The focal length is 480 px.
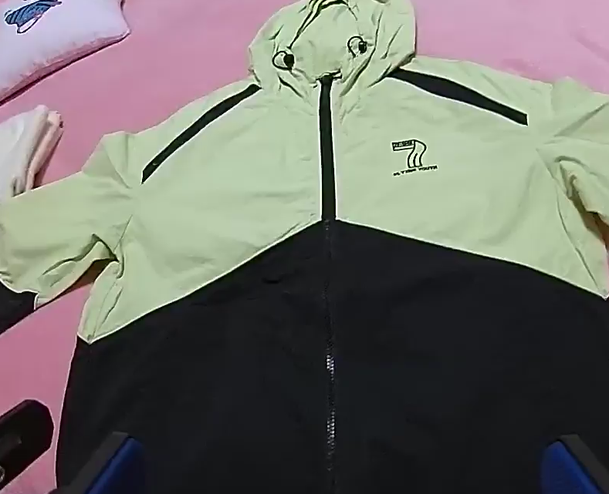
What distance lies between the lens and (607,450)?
0.998 ft

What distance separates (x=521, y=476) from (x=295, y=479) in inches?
7.43

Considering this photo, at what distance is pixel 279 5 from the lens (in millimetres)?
795

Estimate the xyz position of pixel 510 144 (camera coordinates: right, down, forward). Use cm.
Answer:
(22.7, -12.0, 48.6)

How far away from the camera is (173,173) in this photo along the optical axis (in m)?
0.57

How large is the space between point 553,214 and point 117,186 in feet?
1.71

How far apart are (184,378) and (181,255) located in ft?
0.46

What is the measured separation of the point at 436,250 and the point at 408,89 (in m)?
0.25

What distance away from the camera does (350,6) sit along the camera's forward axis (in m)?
0.71

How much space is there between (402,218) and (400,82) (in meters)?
0.22

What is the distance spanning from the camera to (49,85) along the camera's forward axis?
85.4 cm

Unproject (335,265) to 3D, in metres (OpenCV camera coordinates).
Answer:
(0.030, 0.018, 0.456)

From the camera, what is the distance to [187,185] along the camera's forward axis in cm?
55.9

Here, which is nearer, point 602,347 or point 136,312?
point 602,347

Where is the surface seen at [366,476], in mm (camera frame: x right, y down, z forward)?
(48, 185, 347)

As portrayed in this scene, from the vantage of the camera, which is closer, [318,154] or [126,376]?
[126,376]

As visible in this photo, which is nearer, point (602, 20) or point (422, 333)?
point (422, 333)

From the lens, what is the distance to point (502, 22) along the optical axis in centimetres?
62.9

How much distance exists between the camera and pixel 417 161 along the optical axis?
20.12 inches

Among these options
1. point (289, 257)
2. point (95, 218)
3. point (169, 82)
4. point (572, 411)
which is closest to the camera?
point (572, 411)

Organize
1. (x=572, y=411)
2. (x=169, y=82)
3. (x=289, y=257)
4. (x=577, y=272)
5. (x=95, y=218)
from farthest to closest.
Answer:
1. (x=169, y=82)
2. (x=95, y=218)
3. (x=289, y=257)
4. (x=577, y=272)
5. (x=572, y=411)

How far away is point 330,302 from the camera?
0.43 metres

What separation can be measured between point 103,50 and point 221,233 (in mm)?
653
